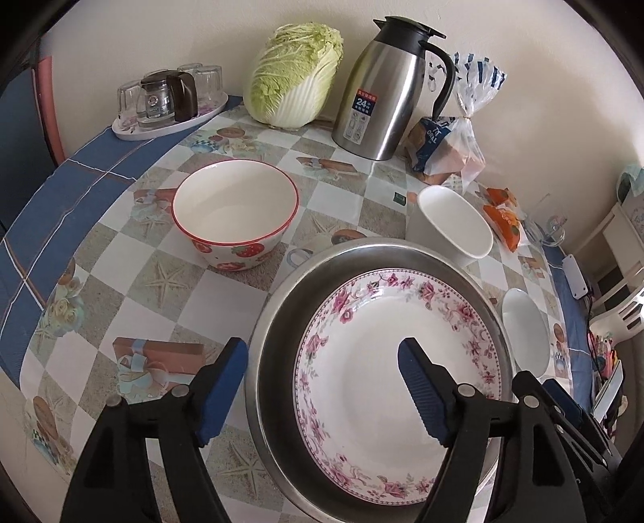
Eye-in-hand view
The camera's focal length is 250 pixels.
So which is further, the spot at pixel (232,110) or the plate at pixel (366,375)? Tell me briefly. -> Farther: the spot at pixel (232,110)
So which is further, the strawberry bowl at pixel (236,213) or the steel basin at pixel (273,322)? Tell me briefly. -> Farther: the strawberry bowl
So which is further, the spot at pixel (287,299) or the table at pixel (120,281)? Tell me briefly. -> Farther: the table at pixel (120,281)
